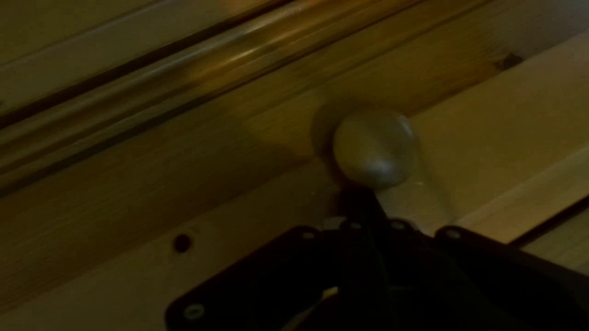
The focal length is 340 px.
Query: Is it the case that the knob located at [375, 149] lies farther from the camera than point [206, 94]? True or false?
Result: false
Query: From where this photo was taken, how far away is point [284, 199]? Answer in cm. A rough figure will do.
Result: around 16 centimetres
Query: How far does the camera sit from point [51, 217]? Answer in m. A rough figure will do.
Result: around 0.16 metres
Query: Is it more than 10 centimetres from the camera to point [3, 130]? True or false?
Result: true
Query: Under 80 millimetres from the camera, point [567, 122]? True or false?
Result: false
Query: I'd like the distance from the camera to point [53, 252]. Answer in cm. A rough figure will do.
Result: around 16 centimetres
